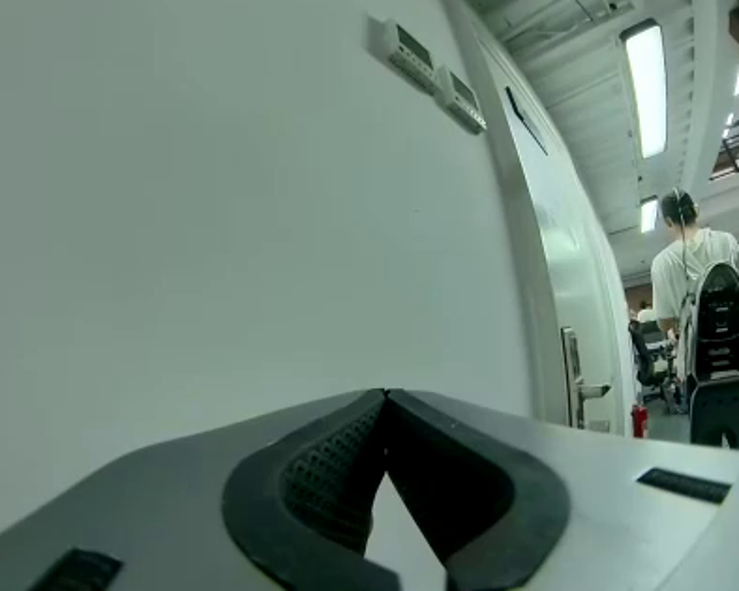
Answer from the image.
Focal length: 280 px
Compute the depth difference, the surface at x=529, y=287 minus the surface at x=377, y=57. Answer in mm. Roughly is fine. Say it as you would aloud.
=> One hundred thirty-five millimetres
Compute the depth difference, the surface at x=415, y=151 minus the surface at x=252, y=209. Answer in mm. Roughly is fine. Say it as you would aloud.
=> One hundred twelve millimetres
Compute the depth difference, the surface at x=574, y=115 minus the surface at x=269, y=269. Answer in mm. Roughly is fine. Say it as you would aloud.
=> One thousand four hundred fifty-nine millimetres
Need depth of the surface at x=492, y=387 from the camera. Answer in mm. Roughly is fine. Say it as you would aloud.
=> Two hundred sixty-five millimetres
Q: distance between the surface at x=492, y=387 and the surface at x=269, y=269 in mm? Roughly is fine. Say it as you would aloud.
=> Two hundred thirty-seven millimetres
